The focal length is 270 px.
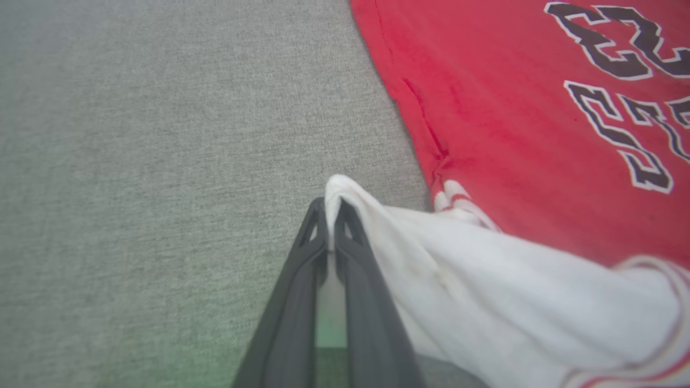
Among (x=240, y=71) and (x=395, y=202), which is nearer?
(x=395, y=202)

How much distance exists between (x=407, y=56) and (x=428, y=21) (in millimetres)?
40

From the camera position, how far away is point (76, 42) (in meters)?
0.158

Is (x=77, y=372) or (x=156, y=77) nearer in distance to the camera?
(x=77, y=372)

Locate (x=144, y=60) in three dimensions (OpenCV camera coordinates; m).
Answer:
(-0.118, -0.072, 0.148)

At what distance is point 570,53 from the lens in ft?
0.525

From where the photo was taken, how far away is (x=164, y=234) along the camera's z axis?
0.103 meters

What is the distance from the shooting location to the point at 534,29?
170 mm

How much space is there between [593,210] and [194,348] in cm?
16.7

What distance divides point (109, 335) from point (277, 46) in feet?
0.515

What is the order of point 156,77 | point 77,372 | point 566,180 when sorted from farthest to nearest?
point 156,77 → point 566,180 → point 77,372

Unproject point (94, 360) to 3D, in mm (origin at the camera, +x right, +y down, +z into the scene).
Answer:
(-87, 61, 84)

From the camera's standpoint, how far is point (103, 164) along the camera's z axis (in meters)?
0.116

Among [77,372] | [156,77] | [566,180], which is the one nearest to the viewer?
[77,372]

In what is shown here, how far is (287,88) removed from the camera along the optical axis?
0.138 m

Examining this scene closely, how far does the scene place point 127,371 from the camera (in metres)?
0.083

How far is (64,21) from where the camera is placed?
172 mm

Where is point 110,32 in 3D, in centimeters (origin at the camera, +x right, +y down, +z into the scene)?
(-15.5, -10.0, 16.3)

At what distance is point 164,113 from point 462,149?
0.480 ft

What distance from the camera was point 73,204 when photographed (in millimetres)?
107

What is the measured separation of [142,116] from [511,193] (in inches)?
7.03

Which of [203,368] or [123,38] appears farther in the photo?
[123,38]

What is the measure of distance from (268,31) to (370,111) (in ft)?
0.293
